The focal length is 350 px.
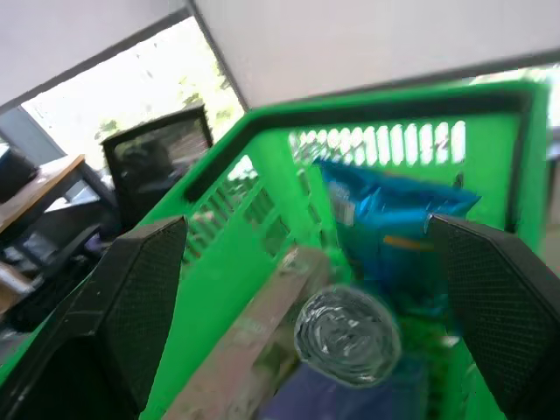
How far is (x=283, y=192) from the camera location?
370mm

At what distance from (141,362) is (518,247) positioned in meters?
0.084

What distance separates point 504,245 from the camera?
0.074 metres

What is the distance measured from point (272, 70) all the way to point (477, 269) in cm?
85.7

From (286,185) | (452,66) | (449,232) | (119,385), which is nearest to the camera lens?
(119,385)

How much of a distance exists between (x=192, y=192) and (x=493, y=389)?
0.255 meters

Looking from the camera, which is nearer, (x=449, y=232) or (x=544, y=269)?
(x=544, y=269)

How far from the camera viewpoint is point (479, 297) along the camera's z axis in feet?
0.258

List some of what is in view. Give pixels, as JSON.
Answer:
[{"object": "blue packet", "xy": [385, 219]}, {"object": "slim can", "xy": [346, 337]}]

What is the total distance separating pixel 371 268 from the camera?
0.807 feet

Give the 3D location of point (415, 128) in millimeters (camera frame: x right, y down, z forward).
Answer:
(106, -66, 271)

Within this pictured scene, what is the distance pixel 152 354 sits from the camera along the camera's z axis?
75mm

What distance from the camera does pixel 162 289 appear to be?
81 millimetres

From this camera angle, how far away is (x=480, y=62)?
24.05 inches

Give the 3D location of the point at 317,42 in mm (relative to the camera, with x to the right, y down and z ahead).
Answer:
(79, -370, 750)

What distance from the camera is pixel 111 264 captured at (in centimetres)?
7.1

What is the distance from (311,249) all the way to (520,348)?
0.958 feet

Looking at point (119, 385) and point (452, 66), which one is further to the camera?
point (452, 66)
